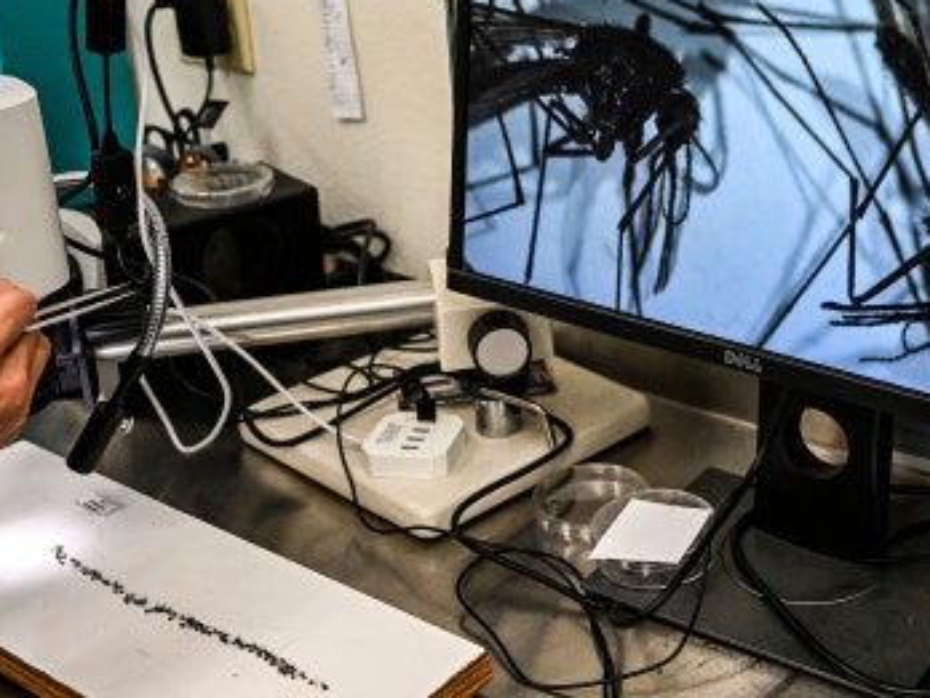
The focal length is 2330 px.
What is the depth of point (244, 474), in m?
1.760
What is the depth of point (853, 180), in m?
1.479
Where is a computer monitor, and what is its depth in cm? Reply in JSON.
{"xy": [832, 167], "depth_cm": 148.6}
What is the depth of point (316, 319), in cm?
185.6
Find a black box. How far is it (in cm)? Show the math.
Location: (247, 244)
Endpoints: (172, 252), (322, 236)
Size in pixels = √((322 − 172)² + (252 − 236)²) = 151 px
Physical size ≈ 12.7 cm
Distance from the camera = focal length × physical size / size in pixels = 2330 × 12.7 / 151 = 196.0 cm
